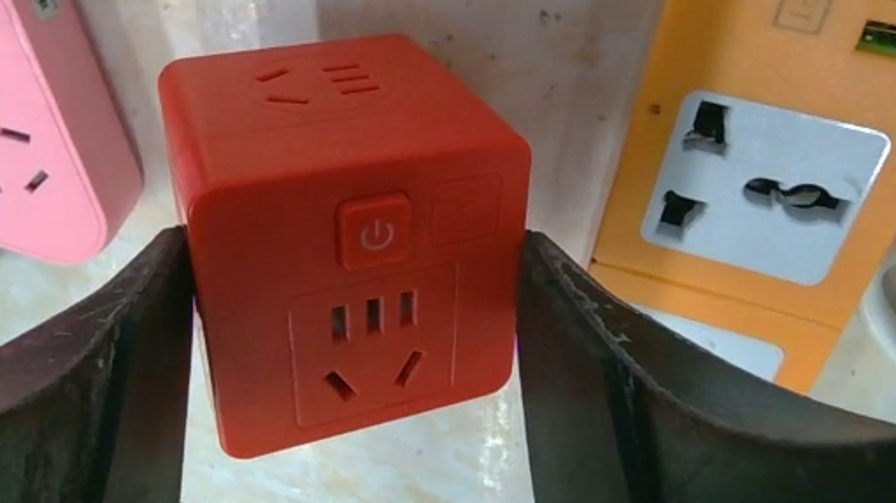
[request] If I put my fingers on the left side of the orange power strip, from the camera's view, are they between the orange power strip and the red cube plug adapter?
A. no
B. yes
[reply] B. yes
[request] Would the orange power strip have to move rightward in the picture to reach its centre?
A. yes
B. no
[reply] B. no
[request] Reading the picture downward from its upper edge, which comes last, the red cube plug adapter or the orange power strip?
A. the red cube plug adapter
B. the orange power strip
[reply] A. the red cube plug adapter
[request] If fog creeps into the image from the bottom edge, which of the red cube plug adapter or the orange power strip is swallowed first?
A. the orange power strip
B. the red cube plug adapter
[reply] B. the red cube plug adapter
